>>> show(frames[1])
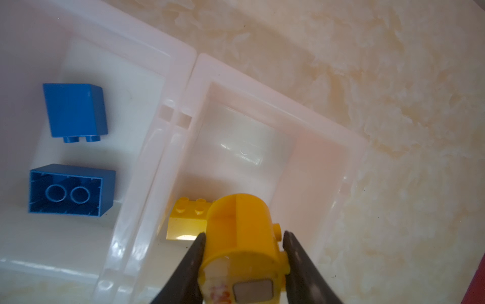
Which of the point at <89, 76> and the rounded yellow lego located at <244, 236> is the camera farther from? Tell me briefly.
That's the point at <89, 76>.
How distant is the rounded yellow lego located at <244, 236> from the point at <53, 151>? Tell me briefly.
Around 18.4 centimetres, point to point.
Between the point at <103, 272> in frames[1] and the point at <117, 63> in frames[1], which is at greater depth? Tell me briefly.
The point at <117, 63> in frames[1] is further away.
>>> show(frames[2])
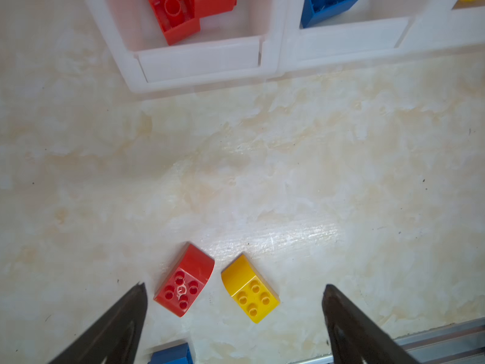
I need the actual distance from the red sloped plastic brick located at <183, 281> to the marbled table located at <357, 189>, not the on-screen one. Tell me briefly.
approx 20.0 centimetres
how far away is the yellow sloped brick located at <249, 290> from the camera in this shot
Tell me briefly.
20.5 centimetres, roughly.
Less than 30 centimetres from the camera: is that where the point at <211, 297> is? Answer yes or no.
yes
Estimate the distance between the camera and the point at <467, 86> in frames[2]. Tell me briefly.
Maybe 22.9 centimetres.
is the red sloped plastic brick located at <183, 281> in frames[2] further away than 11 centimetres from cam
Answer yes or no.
yes
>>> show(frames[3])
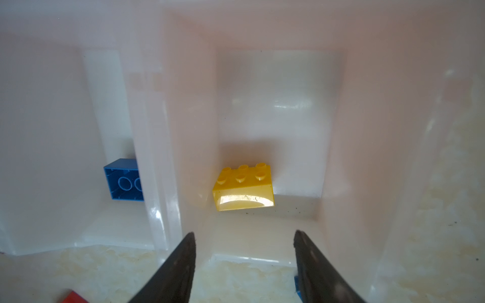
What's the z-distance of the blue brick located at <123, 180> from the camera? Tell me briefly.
Looks like 15.6 centimetres.
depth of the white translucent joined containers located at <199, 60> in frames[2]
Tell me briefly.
15.1 centimetres or so.
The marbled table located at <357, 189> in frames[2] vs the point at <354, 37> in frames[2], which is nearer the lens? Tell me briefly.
Should be the point at <354, 37> in frames[2].
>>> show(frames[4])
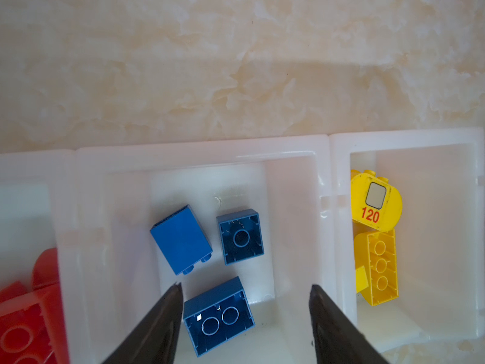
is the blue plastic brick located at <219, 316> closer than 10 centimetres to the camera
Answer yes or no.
no
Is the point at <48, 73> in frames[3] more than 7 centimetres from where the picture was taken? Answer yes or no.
yes
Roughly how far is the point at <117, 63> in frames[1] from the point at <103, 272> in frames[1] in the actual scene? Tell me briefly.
Looks like 14.6 centimetres.
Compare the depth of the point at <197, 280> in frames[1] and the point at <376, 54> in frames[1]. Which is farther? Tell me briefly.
The point at <376, 54> in frames[1] is deeper.
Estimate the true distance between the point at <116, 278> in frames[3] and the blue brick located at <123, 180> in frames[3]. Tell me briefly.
They're about 17.6 centimetres apart.
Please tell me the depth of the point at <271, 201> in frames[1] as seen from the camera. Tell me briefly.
Maybe 19.0 centimetres.
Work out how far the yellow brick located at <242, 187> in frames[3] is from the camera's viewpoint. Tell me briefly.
13.0 centimetres, roughly.
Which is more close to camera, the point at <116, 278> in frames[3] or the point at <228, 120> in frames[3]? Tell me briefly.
Pretty sure it's the point at <228, 120> in frames[3].
